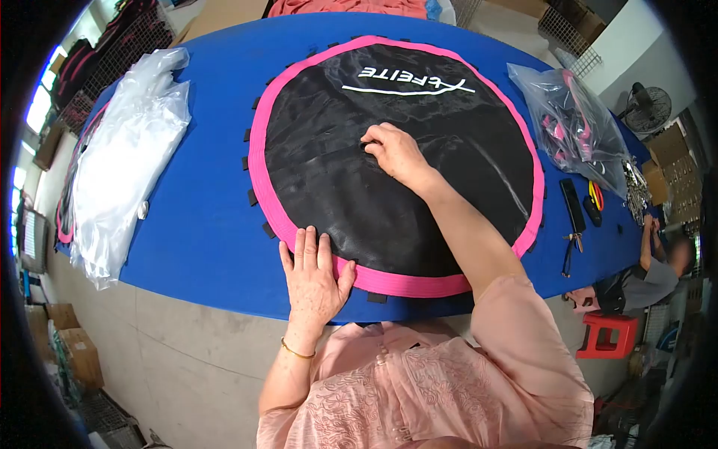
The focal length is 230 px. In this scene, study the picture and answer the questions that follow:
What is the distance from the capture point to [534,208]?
450 millimetres

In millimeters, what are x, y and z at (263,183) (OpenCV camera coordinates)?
(-204, -77, 417)

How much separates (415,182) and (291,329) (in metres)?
0.318

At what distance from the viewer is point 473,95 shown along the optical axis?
0.525 metres

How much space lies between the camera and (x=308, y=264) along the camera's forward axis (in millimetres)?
362

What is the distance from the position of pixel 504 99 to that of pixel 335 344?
0.797 meters

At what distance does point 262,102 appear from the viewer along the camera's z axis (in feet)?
1.457

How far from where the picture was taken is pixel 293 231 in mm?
403

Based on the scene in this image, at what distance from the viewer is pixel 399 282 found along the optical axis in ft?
1.268

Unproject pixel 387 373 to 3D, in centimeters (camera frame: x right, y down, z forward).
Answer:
(2.5, 18.7, 24.2)

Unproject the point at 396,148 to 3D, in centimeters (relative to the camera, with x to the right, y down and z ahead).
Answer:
(4.9, -12.6, 37.7)

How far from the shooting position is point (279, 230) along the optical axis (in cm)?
39.7

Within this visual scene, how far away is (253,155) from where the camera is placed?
0.427 metres

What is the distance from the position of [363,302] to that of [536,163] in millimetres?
554

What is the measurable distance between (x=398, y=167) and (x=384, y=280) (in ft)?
0.639

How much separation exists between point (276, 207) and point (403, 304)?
297mm

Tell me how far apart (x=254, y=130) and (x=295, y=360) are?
1.533 feet

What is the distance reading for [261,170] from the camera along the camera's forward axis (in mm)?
423
